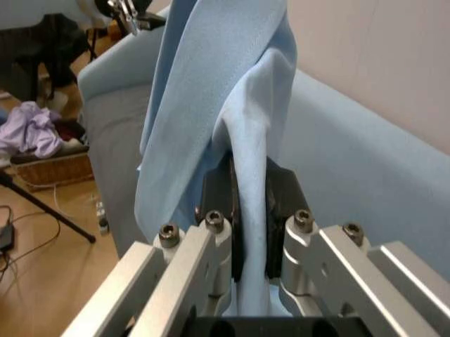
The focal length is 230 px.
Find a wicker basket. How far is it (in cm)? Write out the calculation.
Position in the image: (43, 173)
Edges: (50, 158), (53, 185)
Span in pixels = √((53 − 50)² + (185 − 158)²) = 27 px
True span ≈ 15.1 cm
Distance = focal length × true span / span in pixels = 230 × 15.1 / 27 = 128.6 cm
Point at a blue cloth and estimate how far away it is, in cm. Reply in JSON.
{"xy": [227, 60], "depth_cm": 10.5}
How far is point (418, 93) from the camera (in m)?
0.592
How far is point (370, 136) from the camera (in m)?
0.624
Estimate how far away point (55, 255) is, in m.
1.172
